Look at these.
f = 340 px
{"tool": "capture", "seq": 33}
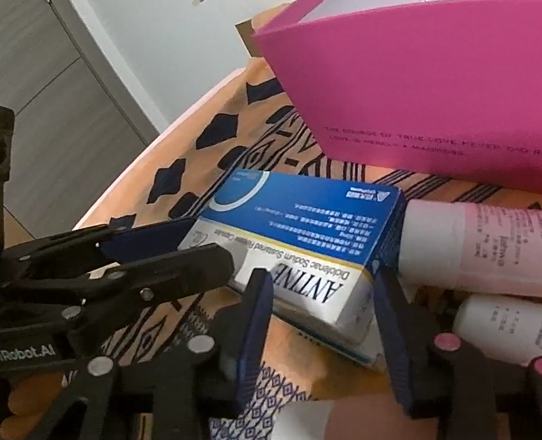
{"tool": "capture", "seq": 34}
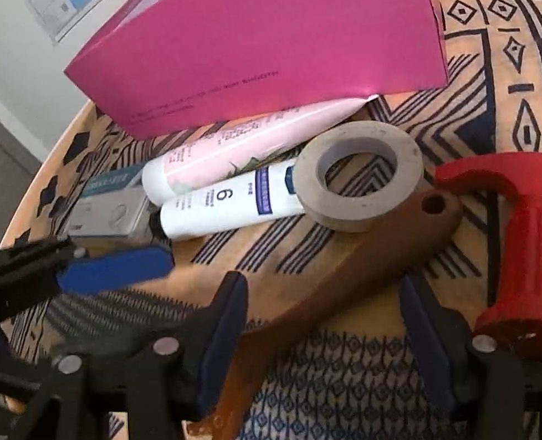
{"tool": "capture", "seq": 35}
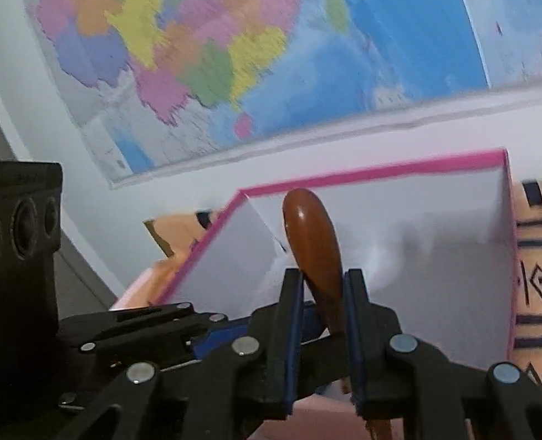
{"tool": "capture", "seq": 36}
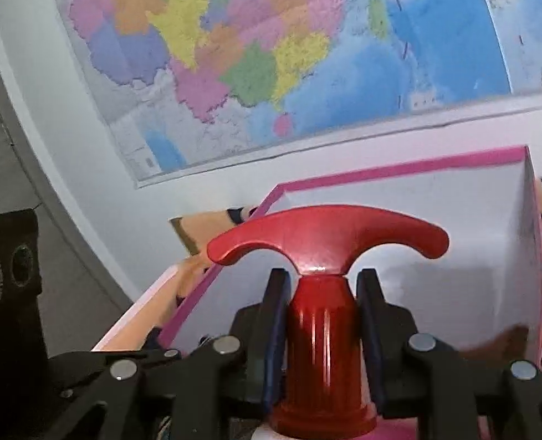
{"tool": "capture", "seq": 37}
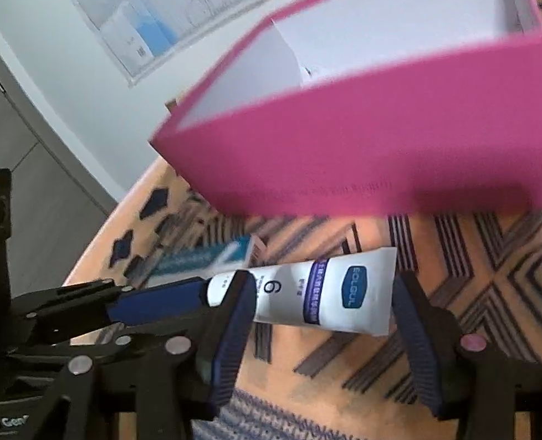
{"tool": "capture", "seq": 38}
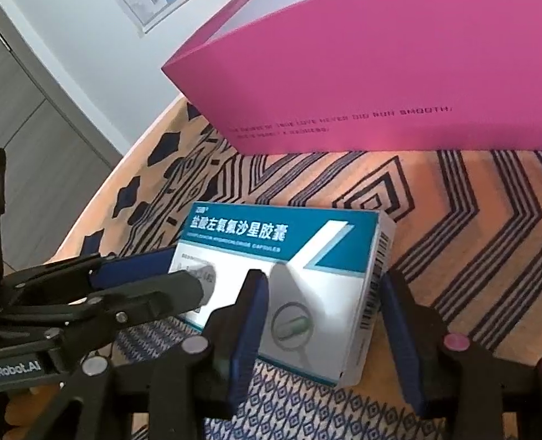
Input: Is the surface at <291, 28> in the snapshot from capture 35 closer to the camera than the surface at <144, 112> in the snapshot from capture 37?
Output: Yes
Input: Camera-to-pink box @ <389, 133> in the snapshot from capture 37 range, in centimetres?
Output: 15.3
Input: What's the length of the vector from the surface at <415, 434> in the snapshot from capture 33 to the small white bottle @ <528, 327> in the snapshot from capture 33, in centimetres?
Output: 5.4
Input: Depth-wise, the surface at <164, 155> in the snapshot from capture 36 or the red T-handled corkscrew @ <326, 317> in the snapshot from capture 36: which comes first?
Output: red T-handled corkscrew @ <326, 317> in the snapshot from capture 36
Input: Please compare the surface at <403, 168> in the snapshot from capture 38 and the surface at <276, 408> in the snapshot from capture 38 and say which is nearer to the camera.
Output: surface at <276, 408> in the snapshot from capture 38
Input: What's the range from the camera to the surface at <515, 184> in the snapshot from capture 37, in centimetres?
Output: 13.9
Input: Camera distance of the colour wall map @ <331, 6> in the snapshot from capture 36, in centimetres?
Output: 28.9
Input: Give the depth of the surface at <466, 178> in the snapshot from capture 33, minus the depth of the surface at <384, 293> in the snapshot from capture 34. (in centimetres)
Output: 4.1
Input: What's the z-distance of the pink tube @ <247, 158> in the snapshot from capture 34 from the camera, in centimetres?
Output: 17.4
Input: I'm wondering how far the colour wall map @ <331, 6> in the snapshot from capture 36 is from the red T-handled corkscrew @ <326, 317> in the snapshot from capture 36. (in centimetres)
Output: 31.0
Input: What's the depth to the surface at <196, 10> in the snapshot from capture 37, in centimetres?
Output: 47.6
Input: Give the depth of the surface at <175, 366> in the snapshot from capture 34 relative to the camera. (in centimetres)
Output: 7.7
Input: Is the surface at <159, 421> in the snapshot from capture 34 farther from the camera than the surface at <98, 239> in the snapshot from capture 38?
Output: No
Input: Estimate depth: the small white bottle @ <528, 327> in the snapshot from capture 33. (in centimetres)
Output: 8.9
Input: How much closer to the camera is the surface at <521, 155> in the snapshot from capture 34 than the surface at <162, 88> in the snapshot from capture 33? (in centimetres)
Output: 102.4
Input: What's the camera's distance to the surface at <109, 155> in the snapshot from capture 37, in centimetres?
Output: 120.7
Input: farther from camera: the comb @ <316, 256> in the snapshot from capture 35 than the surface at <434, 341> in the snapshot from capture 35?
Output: No
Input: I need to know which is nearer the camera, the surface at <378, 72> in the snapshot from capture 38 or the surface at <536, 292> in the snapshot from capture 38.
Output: surface at <536, 292> in the snapshot from capture 38
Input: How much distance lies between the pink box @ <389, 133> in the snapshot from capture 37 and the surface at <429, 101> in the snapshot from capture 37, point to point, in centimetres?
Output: 2.9
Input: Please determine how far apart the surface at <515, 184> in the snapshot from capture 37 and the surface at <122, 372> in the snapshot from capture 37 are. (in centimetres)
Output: 18.2
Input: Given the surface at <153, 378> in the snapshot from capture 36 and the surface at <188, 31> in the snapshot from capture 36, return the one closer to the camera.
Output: surface at <153, 378> in the snapshot from capture 36
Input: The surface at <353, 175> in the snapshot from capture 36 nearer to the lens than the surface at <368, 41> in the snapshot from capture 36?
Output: No
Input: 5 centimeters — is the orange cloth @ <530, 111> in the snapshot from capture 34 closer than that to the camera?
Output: No
